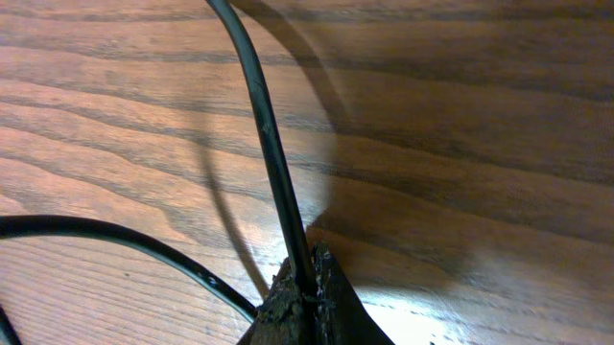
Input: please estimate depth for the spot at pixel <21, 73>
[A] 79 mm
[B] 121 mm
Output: B
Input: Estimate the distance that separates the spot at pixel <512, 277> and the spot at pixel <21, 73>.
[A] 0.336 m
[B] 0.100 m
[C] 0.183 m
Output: C
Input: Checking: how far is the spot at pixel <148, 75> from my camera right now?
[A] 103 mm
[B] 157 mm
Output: A
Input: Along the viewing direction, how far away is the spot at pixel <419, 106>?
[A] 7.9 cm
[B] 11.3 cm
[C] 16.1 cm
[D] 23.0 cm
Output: A
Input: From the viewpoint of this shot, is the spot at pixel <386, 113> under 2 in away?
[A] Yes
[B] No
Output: B
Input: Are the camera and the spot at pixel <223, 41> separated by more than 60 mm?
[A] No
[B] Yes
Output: B
